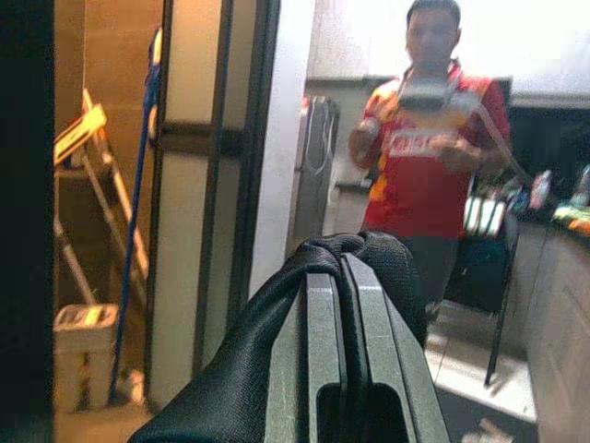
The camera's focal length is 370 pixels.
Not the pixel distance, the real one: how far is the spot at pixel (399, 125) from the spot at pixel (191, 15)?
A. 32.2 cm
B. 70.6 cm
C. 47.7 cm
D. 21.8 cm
B.

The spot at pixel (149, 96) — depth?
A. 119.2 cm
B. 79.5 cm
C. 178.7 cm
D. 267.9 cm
A.

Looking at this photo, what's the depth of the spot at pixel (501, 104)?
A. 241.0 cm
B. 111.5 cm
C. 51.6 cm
B.

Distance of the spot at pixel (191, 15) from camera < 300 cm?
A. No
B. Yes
B.

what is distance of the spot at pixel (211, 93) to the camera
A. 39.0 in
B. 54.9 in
A.

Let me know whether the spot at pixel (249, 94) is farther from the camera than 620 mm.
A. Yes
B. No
A.

